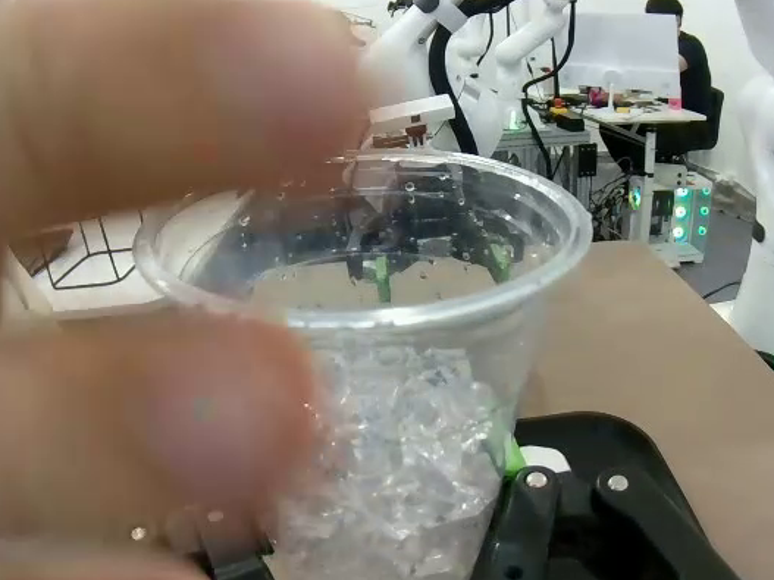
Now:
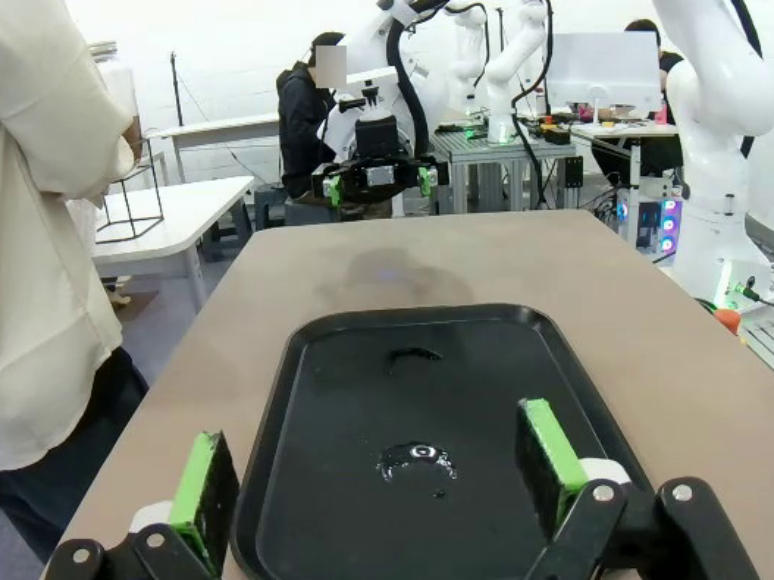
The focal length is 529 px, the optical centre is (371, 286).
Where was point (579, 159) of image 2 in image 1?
[593, 146]
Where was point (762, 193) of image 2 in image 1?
hidden
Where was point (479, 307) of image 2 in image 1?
[558, 418]
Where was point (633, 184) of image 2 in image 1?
[648, 172]
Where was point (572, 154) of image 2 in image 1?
[585, 142]
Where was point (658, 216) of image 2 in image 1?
[671, 204]
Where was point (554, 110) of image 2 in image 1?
[562, 91]
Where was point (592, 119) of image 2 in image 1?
[606, 104]
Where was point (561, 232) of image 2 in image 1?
[621, 278]
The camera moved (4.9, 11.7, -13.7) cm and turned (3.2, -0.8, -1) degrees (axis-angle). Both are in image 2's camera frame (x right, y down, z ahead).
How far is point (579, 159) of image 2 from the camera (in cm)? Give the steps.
Match in image 1: (593, 146)
Lens distortion: too large to triangulate
Estimated depth ≈ 235.0 cm
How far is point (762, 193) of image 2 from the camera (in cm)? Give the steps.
Match in image 1: hidden, so can't triangulate
Estimated depth ≈ 282.2 cm
